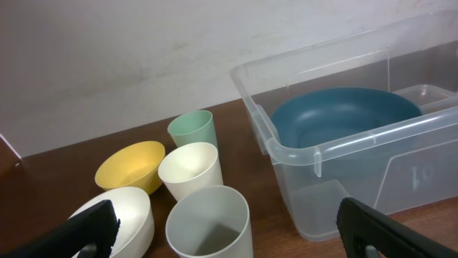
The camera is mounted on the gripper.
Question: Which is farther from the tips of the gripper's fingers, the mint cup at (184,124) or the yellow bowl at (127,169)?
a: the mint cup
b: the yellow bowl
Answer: b

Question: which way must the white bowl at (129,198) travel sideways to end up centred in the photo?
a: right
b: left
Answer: a

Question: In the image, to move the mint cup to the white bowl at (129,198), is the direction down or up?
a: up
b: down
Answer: b

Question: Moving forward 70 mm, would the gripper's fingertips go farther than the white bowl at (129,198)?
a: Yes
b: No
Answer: b

